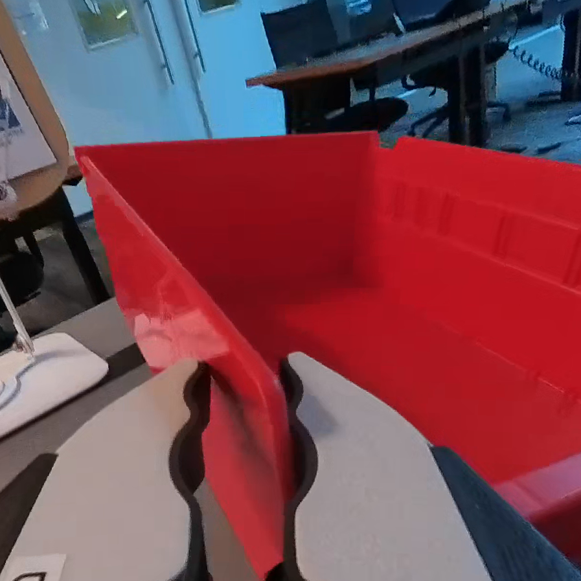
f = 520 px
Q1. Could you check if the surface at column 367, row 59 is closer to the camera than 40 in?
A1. no

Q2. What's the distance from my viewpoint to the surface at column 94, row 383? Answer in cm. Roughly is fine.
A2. approx. 42 cm

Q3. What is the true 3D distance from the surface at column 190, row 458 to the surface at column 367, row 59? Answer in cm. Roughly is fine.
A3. approx. 235 cm

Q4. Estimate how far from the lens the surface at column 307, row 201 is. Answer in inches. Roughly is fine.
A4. approx. 15 in

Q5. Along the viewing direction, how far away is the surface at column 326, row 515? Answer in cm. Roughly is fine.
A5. approx. 8 cm

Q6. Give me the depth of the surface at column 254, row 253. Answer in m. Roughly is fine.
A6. approx. 0.37 m

